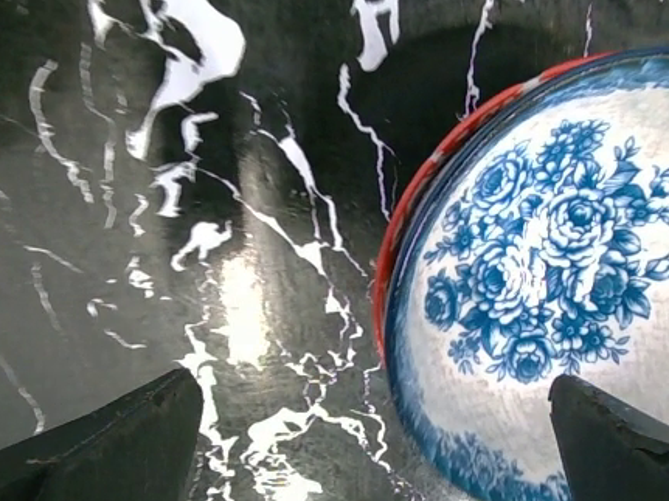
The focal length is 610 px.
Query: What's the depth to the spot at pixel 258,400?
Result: Around 22.2 cm
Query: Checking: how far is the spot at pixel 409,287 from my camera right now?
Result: Around 13.4 cm
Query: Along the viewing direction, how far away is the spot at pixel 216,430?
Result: Around 22.6 cm
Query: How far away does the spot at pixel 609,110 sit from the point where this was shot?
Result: Around 14.9 cm
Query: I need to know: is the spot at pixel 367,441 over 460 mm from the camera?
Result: No
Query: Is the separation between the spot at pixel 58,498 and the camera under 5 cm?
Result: No
